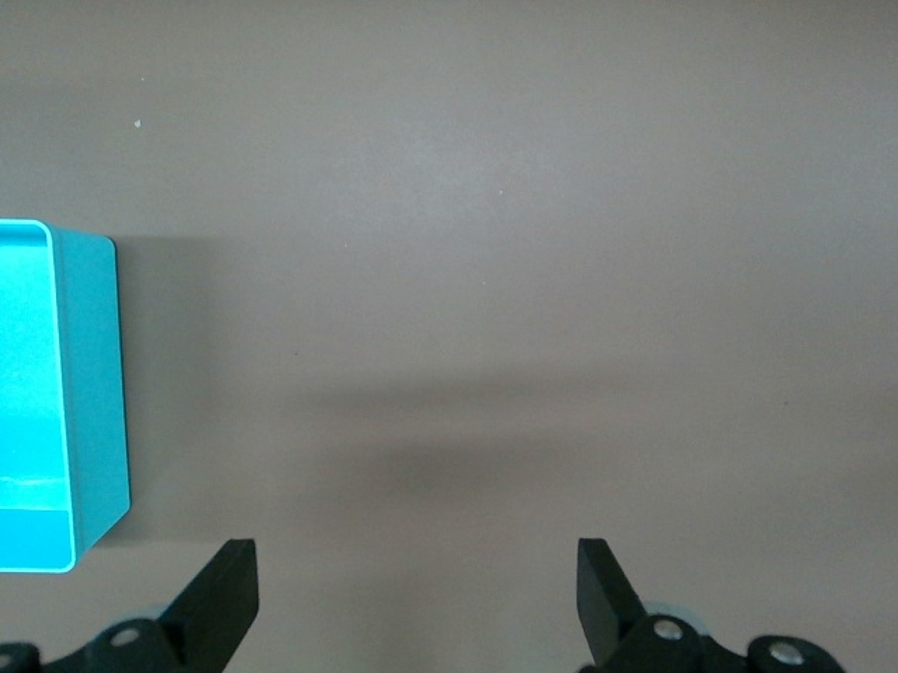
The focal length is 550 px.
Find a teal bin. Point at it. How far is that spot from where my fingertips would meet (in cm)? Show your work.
Where the fingertips would meet: pixel (419, 548), depth ≈ 16.4 cm
Teal bin: pixel (82, 393), depth ≈ 50.2 cm
Ahead = object depth - fingertip depth = 50.2 - 16.4 = 33.8 cm
Right of the fingertips ≈ -33.5 cm
Down from the fingertips ≈ -1.5 cm
Straight-line distance = sqrt(ahead^2 + right^2 + down^2) = sqrt(33.8^2 + (-33.5)^2 + (-1.5)^2) = 47.6 cm
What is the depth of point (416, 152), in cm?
54.0
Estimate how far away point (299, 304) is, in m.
0.564
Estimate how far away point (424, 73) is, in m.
0.529
